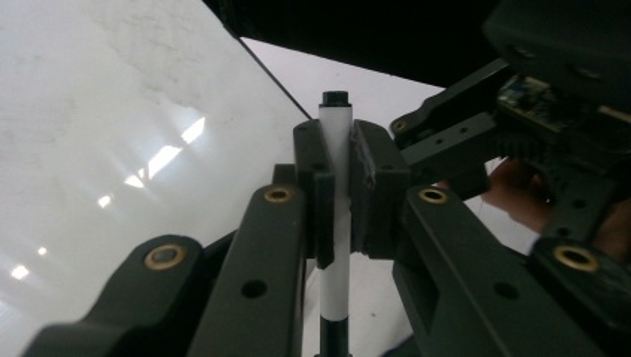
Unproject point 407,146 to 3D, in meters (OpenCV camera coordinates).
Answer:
(0.044, -0.016, 0.155)

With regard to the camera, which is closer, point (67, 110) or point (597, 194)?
point (597, 194)

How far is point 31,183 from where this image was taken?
5.92 inches

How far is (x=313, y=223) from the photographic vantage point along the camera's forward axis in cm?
8.9

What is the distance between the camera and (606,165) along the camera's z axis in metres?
0.105

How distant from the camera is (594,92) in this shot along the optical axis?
10.9 centimetres

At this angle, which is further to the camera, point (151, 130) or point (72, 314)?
point (151, 130)

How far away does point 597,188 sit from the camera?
106 mm

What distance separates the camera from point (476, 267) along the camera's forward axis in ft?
0.194

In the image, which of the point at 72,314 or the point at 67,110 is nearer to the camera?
the point at 72,314

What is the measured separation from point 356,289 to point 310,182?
0.547ft

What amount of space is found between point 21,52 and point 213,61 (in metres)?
0.100

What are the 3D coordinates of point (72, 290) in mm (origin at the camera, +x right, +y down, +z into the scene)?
(-112, 51, 147)

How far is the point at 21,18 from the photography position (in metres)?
0.167

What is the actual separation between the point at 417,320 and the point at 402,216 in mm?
26

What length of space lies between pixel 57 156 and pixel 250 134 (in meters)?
0.107

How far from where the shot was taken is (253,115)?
9.04 inches

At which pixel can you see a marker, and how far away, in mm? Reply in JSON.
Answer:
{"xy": [337, 134], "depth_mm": 110}
